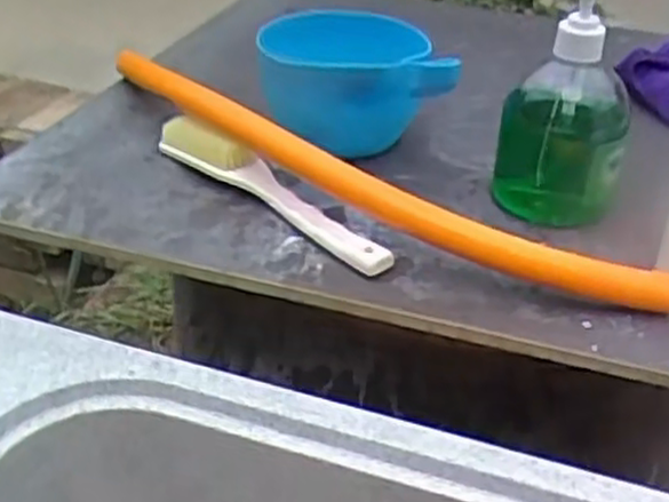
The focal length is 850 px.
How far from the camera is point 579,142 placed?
58.4cm

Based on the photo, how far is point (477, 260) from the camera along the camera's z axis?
517 millimetres

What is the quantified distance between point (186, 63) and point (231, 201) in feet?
1.061

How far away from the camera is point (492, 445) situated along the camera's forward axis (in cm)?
47.2

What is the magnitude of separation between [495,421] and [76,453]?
278 millimetres

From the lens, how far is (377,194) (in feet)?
1.743

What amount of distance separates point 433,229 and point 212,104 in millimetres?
196

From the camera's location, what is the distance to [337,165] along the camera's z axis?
540 millimetres

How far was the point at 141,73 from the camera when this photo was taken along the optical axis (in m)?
0.718

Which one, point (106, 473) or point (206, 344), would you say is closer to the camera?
point (106, 473)

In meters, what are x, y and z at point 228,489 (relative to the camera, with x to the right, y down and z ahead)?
(-0.063, 0.142, 0.507)

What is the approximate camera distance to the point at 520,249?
50.8 centimetres

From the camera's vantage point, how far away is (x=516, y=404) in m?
0.582

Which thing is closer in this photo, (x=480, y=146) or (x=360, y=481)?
(x=360, y=481)

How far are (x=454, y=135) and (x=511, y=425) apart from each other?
25.9cm

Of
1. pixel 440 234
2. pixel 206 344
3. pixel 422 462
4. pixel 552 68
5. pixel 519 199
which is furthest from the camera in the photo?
pixel 206 344

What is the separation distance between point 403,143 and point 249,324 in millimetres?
187

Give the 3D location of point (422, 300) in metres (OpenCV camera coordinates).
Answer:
(0.053, 0.030, 0.513)

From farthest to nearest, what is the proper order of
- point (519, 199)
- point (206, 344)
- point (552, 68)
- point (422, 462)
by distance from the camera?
point (206, 344) → point (519, 199) → point (552, 68) → point (422, 462)

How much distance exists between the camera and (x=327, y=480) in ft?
1.571

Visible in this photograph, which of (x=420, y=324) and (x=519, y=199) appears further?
(x=519, y=199)

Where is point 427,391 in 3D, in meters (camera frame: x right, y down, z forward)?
(0.065, 0.098, 0.593)

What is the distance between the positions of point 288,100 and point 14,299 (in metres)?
1.496
